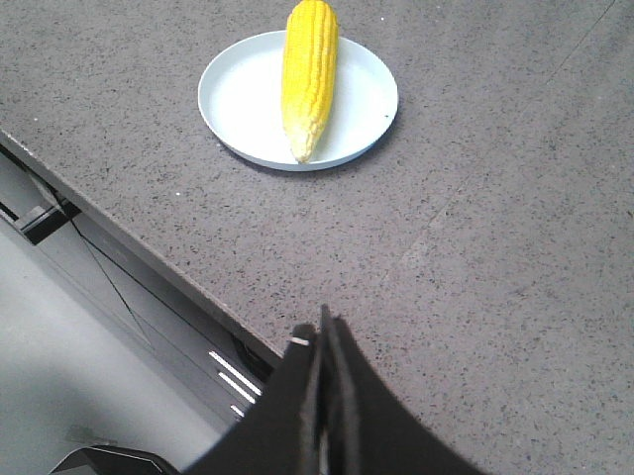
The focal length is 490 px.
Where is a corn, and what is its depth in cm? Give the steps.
Pixel: (311, 27)
Edges: (282, 79), (333, 82)
Size in the image = √((333 - 282)² + (82 - 79)²) = 51 px
True size ≈ 4.4 cm
Distance = focal length × true size / size in the image = 490 × 4.4 / 51 = 42.3 cm
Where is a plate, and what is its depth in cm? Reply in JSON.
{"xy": [241, 83], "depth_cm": 47.6}
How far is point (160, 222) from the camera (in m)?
0.386
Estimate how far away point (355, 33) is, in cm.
53.8
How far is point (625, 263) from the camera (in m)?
0.380
